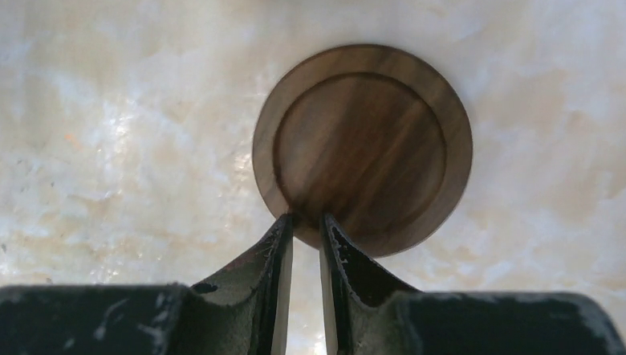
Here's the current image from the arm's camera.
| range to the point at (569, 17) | 12 centimeters. |
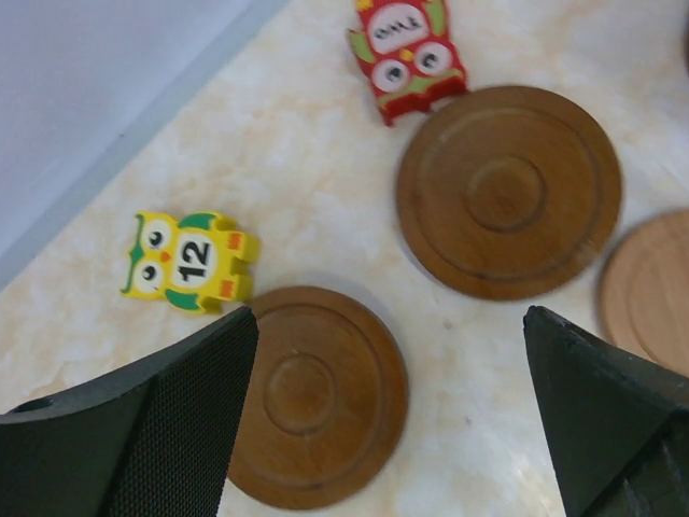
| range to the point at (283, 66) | 28 centimeters. |
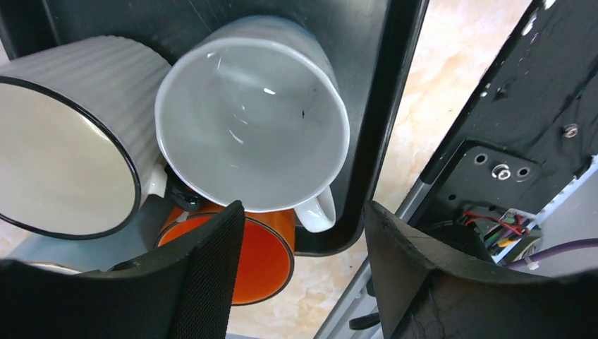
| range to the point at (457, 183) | 25 centimeters. |
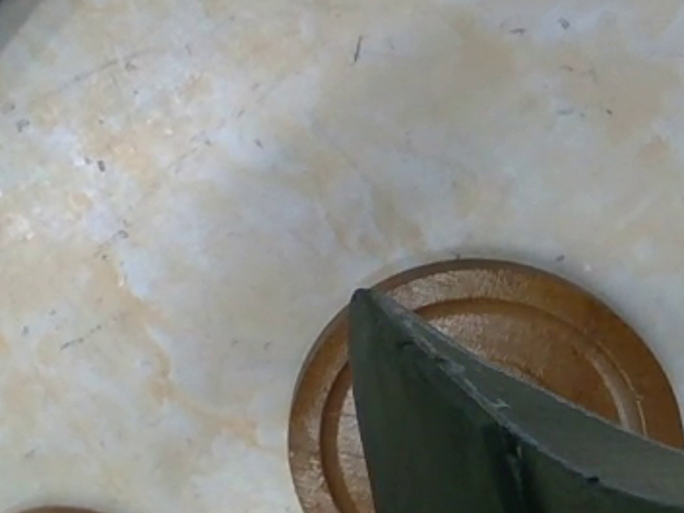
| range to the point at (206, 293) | 26 centimeters. |
